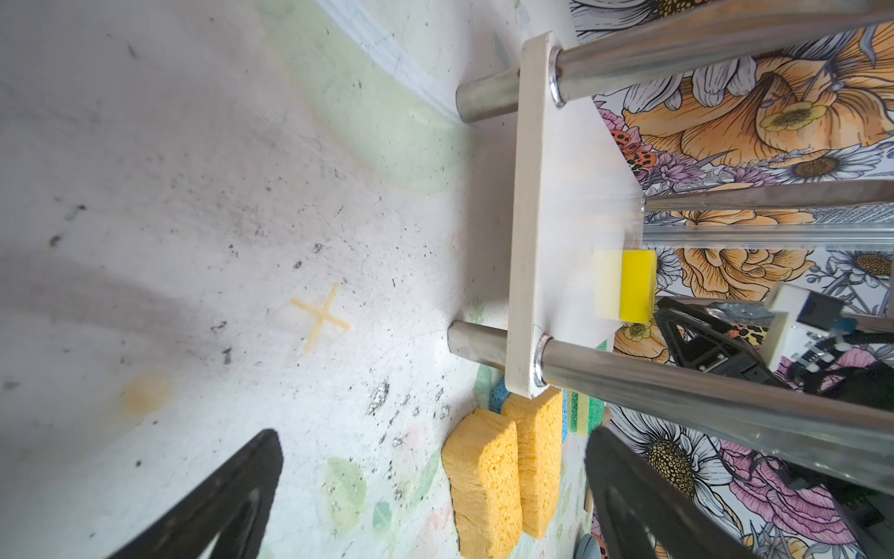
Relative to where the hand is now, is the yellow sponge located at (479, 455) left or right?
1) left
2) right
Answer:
2
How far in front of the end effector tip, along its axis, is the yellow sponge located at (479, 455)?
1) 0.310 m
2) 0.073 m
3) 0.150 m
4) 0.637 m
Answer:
2
